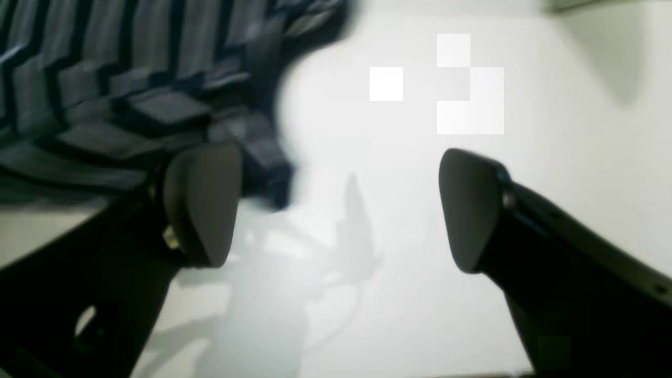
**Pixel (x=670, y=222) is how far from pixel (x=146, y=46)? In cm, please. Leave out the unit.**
59.3

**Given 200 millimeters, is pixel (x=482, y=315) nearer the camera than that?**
no

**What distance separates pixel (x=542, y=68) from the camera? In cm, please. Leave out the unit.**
28.3

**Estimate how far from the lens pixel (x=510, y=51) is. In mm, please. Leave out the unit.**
270

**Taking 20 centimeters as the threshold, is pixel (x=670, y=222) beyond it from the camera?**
yes

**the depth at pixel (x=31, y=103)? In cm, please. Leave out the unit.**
18.4

